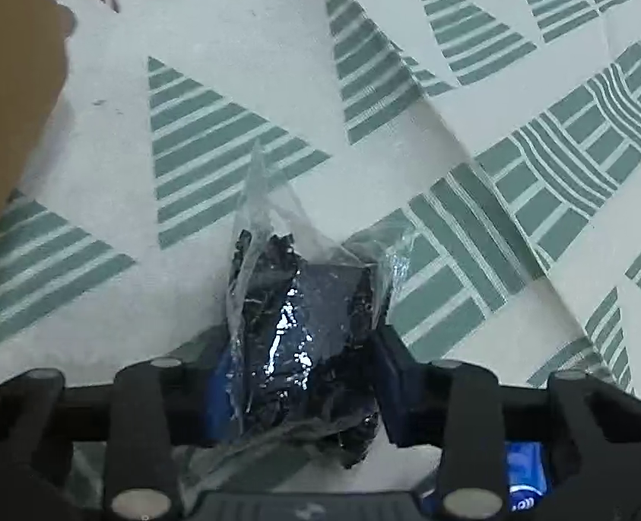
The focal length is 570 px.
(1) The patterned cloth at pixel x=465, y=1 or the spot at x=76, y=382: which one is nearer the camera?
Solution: the spot at x=76, y=382
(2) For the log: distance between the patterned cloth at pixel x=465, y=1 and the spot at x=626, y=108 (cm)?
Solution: 11.3 cm
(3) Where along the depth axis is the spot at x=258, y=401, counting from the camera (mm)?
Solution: 134 mm
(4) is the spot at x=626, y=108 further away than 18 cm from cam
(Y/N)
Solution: Y
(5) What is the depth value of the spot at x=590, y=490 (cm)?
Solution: 6.2 cm
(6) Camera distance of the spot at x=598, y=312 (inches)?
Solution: 8.6 in
